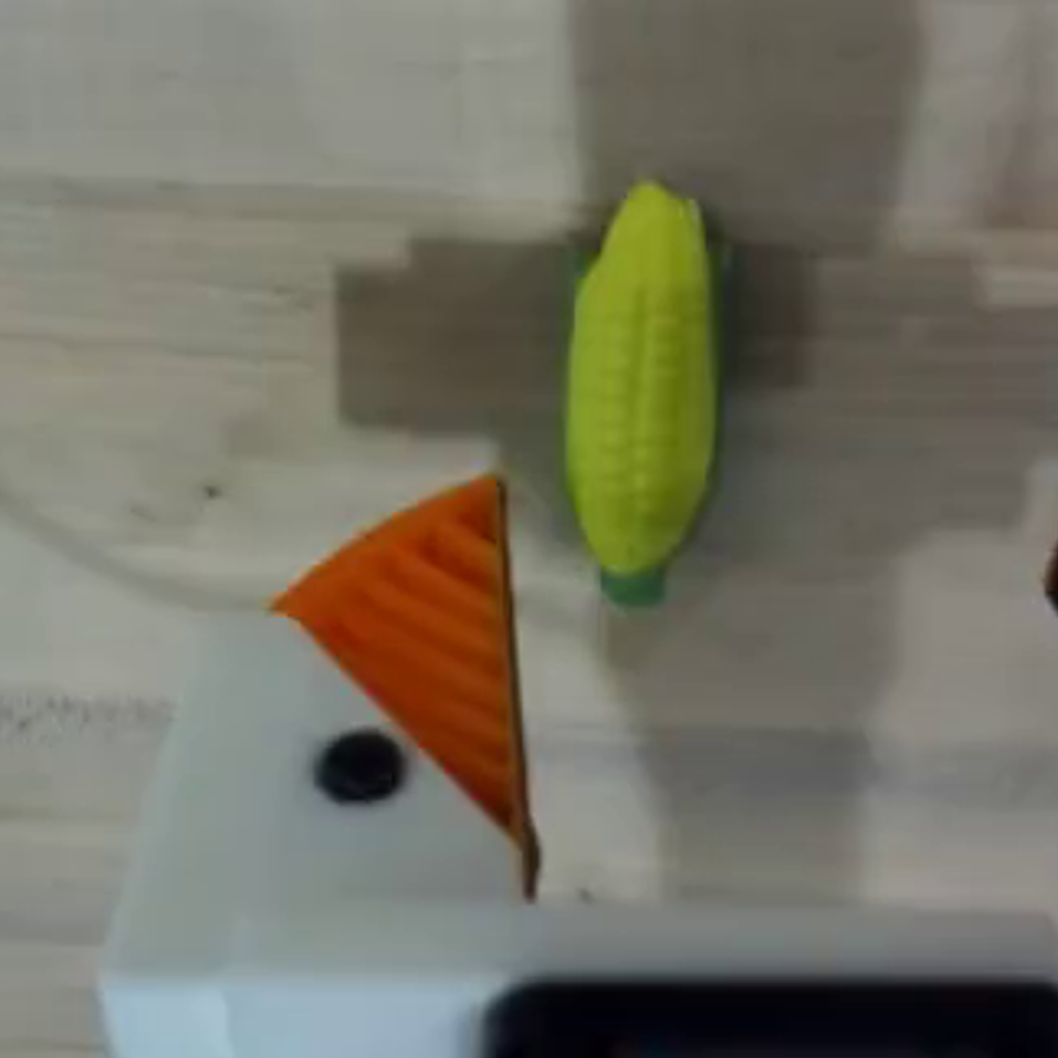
> What's the overall length of the vegetable? Tell me briefly.
Approximately 9.6 centimeters.
> Jaw opening for the vegetable? Tell me briefly.
About 3.3 centimeters, judging by the image.
> What's the z-distance of the vegetable from the camera? Tell me briefly.
Looks like 25.2 centimeters.
